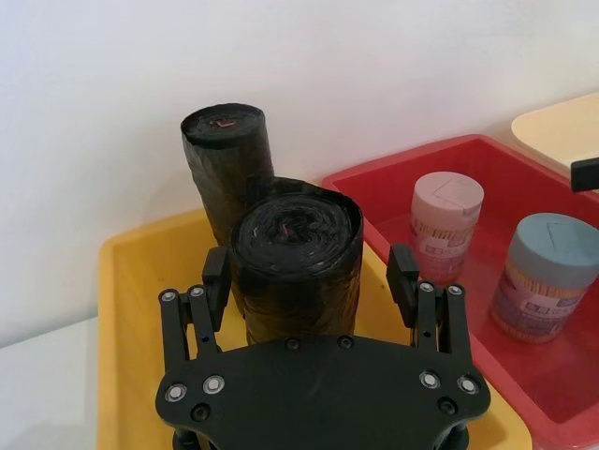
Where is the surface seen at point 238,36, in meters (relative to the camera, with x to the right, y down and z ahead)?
(-0.039, -0.122, 0.235)

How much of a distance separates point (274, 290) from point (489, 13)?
1.090 feet

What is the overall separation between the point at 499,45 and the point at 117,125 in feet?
1.114

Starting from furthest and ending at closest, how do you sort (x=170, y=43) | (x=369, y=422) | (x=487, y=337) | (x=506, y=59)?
(x=506, y=59), (x=487, y=337), (x=170, y=43), (x=369, y=422)

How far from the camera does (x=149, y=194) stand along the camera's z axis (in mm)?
278

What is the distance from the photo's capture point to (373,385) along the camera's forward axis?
0.106m

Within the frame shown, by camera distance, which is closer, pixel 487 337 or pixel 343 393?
pixel 343 393

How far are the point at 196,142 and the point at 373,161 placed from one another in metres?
0.197

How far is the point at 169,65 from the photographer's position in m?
0.227

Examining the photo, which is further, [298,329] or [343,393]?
[298,329]

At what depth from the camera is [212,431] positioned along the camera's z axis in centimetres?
9.8

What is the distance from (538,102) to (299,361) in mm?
439

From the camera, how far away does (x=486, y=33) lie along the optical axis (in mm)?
327

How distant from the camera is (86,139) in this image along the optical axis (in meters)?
0.233

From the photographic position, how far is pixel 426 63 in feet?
1.028

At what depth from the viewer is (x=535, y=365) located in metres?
0.258

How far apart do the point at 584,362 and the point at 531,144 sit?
18.7cm

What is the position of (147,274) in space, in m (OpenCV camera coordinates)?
(-0.126, 0.040, 0.307)

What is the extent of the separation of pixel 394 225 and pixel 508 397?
0.708 ft

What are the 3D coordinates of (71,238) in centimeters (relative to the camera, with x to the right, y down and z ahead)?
(-16.8, 0.9, 27.1)

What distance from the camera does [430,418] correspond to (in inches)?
3.83

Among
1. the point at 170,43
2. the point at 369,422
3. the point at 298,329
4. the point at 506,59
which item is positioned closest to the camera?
the point at 369,422

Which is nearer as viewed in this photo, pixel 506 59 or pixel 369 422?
pixel 369 422
